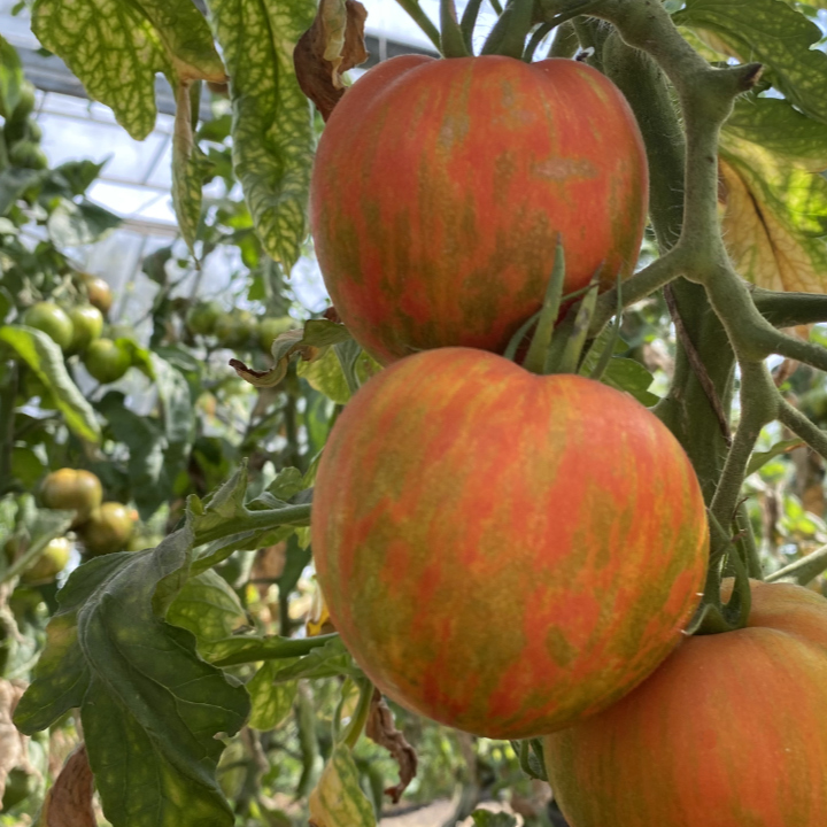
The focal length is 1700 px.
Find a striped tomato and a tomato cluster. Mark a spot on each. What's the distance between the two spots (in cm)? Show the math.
Striped tomato: pixel (504, 541), depth: about 31.0 cm
Tomato cluster: pixel (564, 510), depth: about 31.2 cm
Offset in the image plane: about 1.2 cm
Depth offset = 31.2 - 31.0 = 0.2 cm
Distance = sqrt(offset in the image plane^2 + depth offset^2) = sqrt(1.2^2 + 0.2^2) = 1.2 cm
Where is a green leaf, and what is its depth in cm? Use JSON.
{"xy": [143, 713], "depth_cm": 41.1}
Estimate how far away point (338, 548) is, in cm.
32.4
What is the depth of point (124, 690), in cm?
41.4
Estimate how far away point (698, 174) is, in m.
0.37
